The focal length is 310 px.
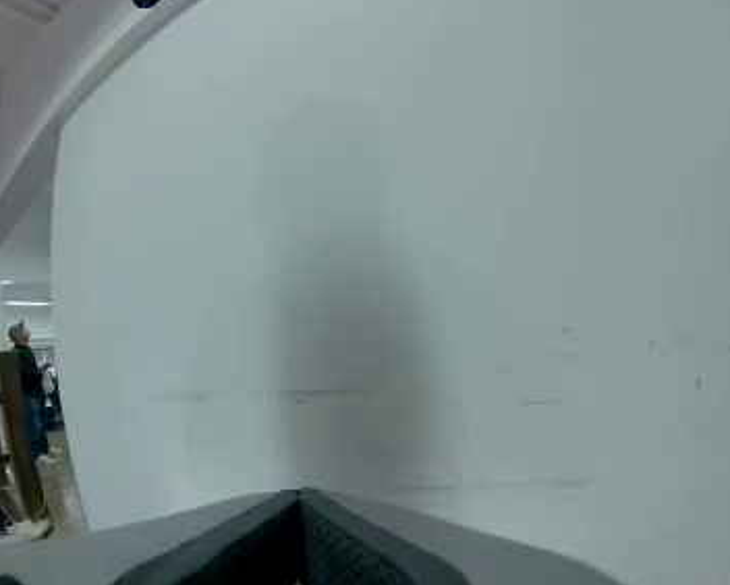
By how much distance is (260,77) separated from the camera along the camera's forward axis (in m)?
0.558

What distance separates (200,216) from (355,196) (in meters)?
0.325

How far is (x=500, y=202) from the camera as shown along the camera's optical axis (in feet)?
1.365

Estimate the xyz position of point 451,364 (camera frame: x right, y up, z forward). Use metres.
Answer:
(0.117, -0.093, 0.414)

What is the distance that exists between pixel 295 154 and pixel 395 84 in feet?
0.653

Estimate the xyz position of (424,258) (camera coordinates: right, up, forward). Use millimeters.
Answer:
(81, 47, 439)

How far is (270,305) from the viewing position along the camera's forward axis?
503 mm

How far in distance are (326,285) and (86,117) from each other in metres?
1.166

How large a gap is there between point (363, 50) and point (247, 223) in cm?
36.9

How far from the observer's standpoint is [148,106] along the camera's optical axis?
667 mm

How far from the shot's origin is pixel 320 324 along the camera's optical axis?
0.474m

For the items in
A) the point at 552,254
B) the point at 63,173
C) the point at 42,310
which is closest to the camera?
the point at 552,254

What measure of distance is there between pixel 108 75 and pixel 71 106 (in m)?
0.246

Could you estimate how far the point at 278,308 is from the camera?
498mm

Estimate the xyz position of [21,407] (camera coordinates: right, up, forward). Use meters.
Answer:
(-2.075, -0.652, 1.125)

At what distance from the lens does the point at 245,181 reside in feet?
1.773

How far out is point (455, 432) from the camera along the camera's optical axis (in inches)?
15.82

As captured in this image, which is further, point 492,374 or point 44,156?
point 44,156

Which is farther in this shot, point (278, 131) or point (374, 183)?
point (278, 131)

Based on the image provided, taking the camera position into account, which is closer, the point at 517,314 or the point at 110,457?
the point at 517,314

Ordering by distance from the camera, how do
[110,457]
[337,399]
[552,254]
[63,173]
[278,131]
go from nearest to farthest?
[552,254] < [337,399] < [278,131] < [110,457] < [63,173]

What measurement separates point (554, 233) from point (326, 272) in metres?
0.320

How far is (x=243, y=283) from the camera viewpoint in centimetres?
52.3
